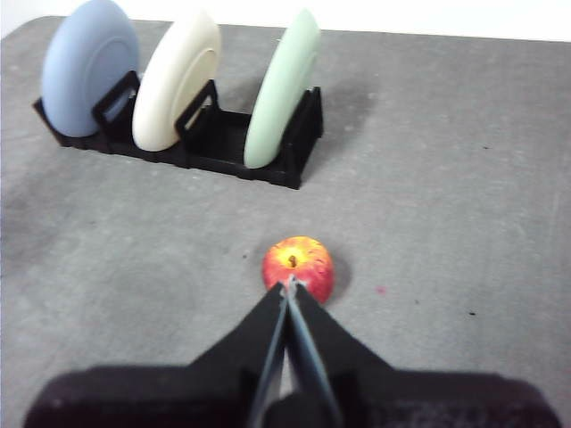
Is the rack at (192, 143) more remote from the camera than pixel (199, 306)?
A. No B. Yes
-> B
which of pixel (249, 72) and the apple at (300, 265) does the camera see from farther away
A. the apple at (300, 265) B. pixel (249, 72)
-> B
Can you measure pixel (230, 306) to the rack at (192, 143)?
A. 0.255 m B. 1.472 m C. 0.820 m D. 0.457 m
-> A
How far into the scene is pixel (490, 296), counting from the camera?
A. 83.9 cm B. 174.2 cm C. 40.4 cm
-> C
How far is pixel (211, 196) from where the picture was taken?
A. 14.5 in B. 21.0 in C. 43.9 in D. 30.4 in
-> B
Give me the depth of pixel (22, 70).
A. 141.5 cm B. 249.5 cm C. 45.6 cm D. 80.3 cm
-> D
